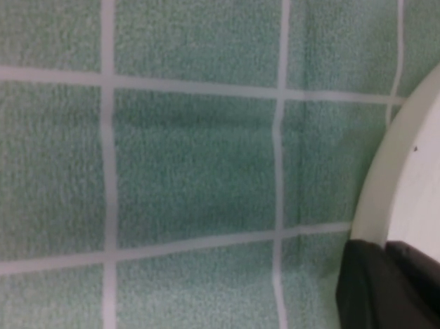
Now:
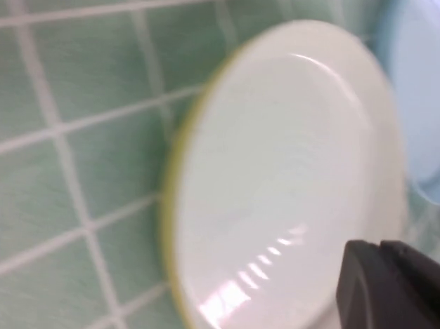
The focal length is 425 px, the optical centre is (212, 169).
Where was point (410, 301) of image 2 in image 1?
on the gripper
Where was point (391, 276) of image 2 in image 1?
on the gripper
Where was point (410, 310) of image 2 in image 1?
on the gripper
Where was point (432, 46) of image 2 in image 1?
out of view
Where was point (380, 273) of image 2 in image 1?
on the gripper
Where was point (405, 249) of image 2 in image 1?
on the gripper
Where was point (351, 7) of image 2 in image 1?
out of view
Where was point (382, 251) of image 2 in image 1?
on the gripper
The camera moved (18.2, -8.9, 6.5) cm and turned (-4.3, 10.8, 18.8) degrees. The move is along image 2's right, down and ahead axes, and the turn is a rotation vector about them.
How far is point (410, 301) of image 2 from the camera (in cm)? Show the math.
In image 1: it moves with the camera, so can't triangulate
Depth ≈ 8.2 cm
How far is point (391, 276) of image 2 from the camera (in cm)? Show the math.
In image 1: it moves with the camera, so can't triangulate
Depth ≈ 9.2 cm
